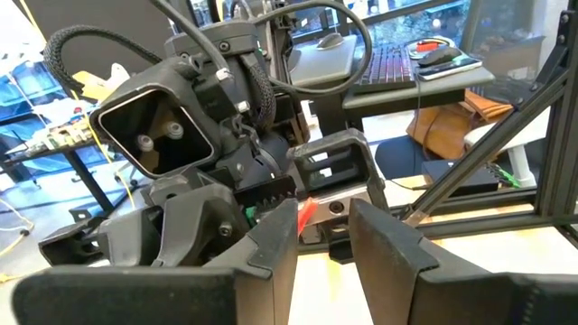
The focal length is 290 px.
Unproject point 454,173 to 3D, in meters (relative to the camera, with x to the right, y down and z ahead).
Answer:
(0.228, 0.012, 0.406)

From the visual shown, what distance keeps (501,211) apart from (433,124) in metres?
0.768

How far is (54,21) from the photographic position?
1.519m

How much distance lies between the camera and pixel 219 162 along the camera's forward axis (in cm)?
15.6

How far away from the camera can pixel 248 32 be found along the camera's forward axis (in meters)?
0.193

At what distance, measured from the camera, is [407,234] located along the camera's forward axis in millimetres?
75

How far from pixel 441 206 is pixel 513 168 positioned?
0.415 metres

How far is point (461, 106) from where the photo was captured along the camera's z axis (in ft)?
3.446

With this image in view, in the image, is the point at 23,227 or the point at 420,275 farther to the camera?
the point at 23,227

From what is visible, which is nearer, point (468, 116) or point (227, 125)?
point (227, 125)

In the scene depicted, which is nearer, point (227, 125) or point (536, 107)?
point (227, 125)

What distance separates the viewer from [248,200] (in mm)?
147

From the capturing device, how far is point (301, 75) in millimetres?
815

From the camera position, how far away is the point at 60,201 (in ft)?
10.481

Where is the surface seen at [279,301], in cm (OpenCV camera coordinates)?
(-0.3, 3.1, 6.7)

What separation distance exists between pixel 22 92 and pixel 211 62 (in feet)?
13.154

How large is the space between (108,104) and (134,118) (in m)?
0.012

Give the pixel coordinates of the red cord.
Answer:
(306,212)
